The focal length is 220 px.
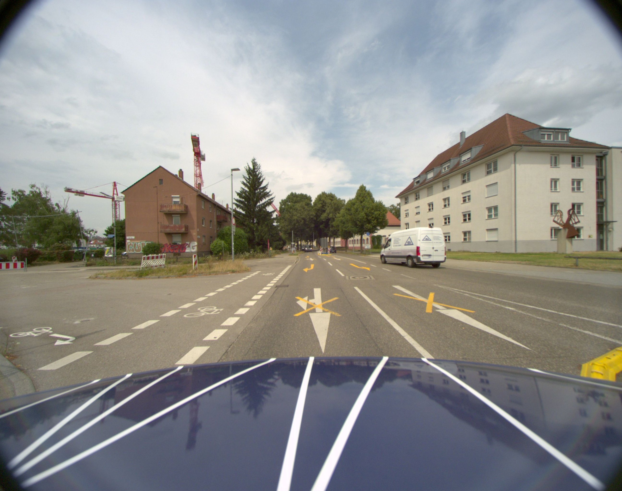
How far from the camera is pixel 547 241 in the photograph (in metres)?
24.4

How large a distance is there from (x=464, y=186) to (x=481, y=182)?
2675 mm

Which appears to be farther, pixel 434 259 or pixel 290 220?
pixel 290 220

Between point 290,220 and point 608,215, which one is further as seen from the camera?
point 290,220

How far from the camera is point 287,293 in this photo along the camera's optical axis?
26.1ft

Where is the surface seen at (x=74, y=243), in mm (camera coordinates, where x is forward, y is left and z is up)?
(38585, 41924, 763)

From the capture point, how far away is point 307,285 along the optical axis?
932 cm

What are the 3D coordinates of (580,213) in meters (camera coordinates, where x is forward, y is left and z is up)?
(25.01, -30.77, 3.89)

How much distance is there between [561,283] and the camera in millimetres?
8932

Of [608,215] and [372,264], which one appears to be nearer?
[372,264]

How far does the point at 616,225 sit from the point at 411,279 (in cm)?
3462

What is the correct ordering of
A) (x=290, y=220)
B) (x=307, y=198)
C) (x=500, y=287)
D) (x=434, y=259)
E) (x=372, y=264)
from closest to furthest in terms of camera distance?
(x=500, y=287), (x=434, y=259), (x=372, y=264), (x=290, y=220), (x=307, y=198)

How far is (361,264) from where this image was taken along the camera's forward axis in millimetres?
18369

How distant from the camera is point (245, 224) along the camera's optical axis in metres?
37.6

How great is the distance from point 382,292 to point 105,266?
93.9 ft

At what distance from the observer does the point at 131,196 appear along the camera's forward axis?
30027 millimetres

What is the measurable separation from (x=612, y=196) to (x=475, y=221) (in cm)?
1401

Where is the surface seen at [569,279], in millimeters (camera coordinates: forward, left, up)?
(9447, -11123, -1362)

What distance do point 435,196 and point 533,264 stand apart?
24.8 m

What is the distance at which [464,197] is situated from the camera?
30.6 meters

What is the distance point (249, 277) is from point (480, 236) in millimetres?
29660

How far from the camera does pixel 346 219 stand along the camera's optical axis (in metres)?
43.6

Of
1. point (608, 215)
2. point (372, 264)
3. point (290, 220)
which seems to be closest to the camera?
point (372, 264)
